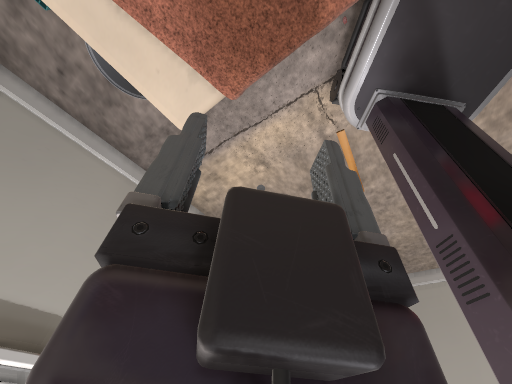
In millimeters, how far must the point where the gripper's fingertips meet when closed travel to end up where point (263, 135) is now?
927

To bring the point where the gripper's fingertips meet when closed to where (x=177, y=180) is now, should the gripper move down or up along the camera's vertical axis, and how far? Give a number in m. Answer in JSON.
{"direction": "down", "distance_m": 0.027}

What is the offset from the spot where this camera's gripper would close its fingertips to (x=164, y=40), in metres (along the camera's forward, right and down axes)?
(0.038, -0.083, -0.097)

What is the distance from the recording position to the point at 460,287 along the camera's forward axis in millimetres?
323

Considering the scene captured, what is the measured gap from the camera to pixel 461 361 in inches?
55.56

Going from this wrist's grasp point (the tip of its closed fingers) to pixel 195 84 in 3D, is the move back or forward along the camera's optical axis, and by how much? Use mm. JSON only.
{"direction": "forward", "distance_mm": 68}

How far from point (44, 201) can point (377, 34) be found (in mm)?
1228

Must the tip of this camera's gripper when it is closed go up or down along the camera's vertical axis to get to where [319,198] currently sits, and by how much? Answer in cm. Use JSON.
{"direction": "down", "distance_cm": 3.6}

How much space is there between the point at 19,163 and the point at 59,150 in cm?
15.1

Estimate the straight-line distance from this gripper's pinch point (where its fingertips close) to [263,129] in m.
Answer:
0.912

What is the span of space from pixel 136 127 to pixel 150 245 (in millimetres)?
1193

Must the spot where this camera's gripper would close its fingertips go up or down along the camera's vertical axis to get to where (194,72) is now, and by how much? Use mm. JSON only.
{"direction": "up", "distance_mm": 81}

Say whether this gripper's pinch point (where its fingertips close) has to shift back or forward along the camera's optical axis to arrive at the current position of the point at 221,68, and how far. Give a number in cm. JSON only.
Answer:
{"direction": "forward", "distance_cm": 5.0}

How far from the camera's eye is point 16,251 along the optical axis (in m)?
0.758

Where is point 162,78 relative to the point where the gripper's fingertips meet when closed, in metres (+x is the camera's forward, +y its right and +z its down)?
(0.067, -0.096, -0.079)

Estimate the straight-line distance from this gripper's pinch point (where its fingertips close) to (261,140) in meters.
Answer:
0.942

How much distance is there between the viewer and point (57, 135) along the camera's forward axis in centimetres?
99.6

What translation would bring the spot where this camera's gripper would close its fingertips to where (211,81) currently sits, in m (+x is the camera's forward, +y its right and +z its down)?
(0.058, -0.047, -0.072)

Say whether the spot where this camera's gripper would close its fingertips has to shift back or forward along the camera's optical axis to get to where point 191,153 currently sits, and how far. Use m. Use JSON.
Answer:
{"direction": "back", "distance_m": 0.043}

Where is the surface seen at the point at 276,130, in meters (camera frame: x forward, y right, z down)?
(1.029, 0.093, -0.280)
